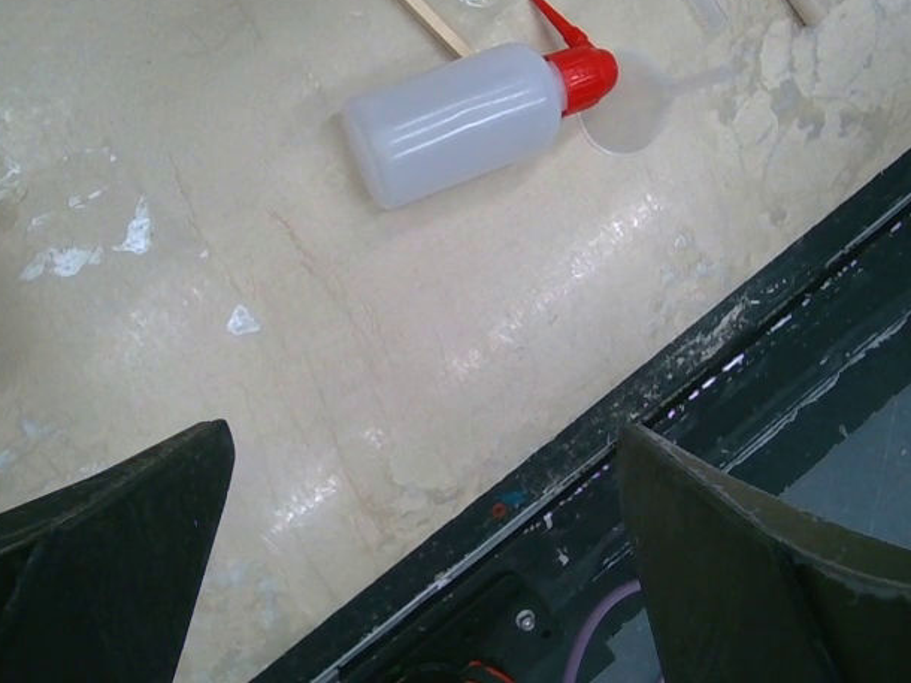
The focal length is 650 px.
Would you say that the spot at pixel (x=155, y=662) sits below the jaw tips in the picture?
Yes.
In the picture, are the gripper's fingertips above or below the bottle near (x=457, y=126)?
Below.
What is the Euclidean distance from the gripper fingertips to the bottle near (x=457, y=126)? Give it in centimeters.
21.2 centimeters.
